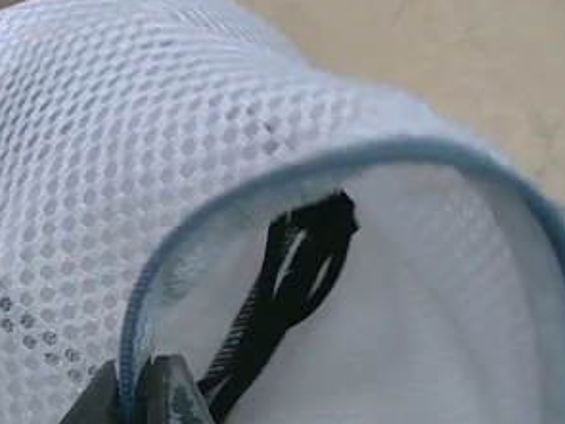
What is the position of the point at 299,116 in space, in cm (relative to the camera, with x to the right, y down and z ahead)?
(0.2, -1.6, 14.4)

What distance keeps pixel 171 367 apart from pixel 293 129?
0.045 meters

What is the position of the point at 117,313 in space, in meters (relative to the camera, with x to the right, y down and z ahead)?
(-0.029, 0.018, 0.140)

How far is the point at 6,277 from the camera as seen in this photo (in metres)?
0.148

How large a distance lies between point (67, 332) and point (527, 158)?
0.268 metres

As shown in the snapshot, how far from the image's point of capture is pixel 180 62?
0.159m

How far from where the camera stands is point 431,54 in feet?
1.155

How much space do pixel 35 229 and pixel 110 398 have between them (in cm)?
4.2

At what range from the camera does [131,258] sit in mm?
142

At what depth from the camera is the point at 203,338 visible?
0.549 ft

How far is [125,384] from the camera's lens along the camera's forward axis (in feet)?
0.422

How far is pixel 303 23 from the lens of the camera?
32.8cm

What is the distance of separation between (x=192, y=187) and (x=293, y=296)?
55 millimetres

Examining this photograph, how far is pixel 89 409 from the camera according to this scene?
0.380 feet

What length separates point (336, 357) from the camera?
0.650 feet

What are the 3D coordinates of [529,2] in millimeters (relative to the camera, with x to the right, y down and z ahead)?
(107, -91, 377)
